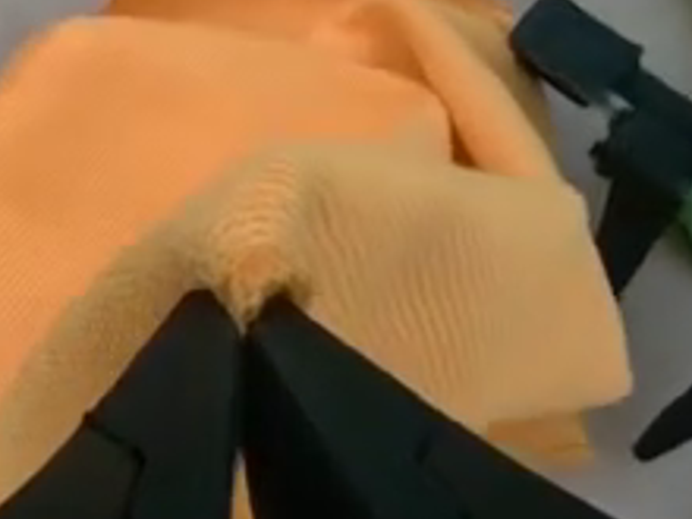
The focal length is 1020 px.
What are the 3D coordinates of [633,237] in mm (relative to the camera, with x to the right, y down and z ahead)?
(83, -8, 326)

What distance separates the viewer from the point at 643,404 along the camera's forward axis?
360 millimetres

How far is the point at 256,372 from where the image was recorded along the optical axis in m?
0.092

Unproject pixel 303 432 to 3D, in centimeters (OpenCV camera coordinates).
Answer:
(-0.4, 1.3, 8.0)

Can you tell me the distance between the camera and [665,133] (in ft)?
1.035

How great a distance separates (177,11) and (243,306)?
21.9 centimetres

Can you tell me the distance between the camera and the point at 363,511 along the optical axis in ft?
0.222

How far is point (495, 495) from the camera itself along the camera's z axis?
68mm

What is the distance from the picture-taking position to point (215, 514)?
63 mm

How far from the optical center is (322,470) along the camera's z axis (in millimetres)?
75

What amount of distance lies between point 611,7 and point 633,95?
0.289 ft

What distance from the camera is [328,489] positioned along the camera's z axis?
0.075 m

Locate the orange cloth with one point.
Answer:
(237, 234)

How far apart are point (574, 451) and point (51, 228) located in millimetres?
179
